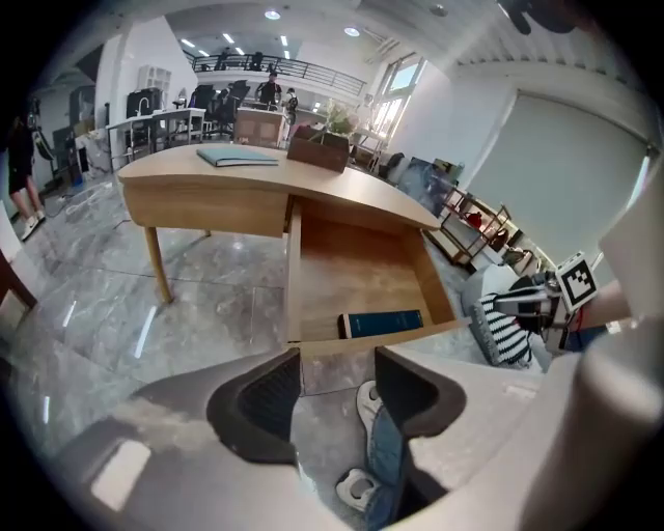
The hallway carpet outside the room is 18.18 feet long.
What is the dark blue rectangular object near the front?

A book or notebook

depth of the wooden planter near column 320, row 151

0.420 m

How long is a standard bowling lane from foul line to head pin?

A standard bowling lane is 60 feet long from the foul line to the head pin.

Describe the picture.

A wrist or gripper camera looks over a light wooden desk with an open drawer in a bright room with a shiny grey tiled floor, with people and office furniture in the background.

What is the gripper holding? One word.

Nothing

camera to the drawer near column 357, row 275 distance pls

0.327 m

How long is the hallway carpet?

The hallway carpet is 18.18 feet long.

